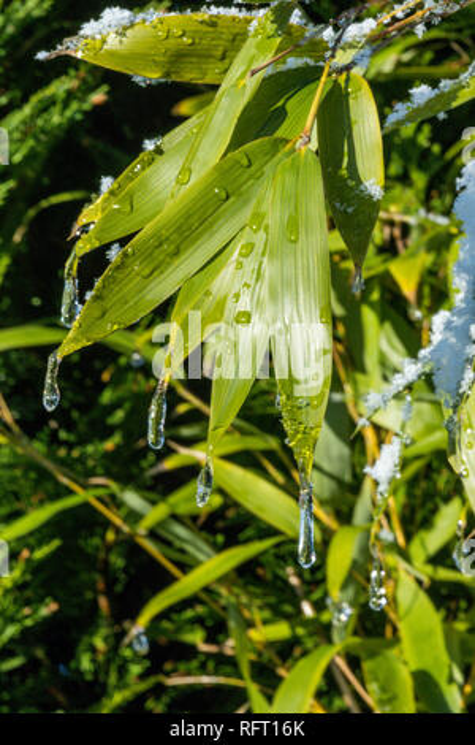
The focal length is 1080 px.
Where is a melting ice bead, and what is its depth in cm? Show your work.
Pixel: (306, 527)
Opposite edges: (304, 479), (306, 568)
Span in pixels = √((306 − 304)² + (568 − 479)²) = 89 px
Actual span ≈ 2.9 cm
Distance = focal length × actual span ÷ span in pixels = 1080 × 2.9 ÷ 89 = 35.2 cm
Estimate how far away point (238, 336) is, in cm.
31.1
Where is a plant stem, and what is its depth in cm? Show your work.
Pixel: (314, 108)
Opposite edges: (303, 146), (328, 61)
Span in pixels = √((328 − 303)² + (146 − 61)²) = 89 px
Actual span ≈ 2.6 cm
Distance = focal length × actual span ÷ span in pixels = 1080 × 2.6 ÷ 89 = 31.6 cm
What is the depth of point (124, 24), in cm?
35.4
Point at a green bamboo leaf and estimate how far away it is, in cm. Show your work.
Pixel: (301, 301)
Opposite edges: (295, 152), (307, 476)
Span in pixels = √((307 − 295)² + (476 − 152)²) = 324 px
Actual span ≈ 9.1 cm
Distance = focal length × actual span ÷ span in pixels = 1080 × 9.1 ÷ 324 = 30.3 cm
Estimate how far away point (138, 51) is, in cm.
34.9
